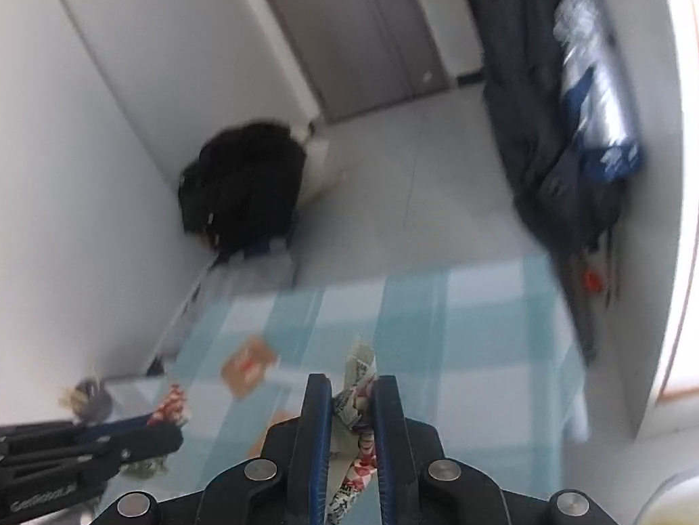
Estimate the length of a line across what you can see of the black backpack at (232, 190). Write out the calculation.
Physical size ≈ 45.1 cm
Opposite edges: (181, 212), (304, 162)
Apparent size = √((304 - 181)² + (212 - 162)²) = 133 px
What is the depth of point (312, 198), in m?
1.744
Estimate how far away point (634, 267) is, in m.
0.510
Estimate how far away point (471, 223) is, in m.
1.227
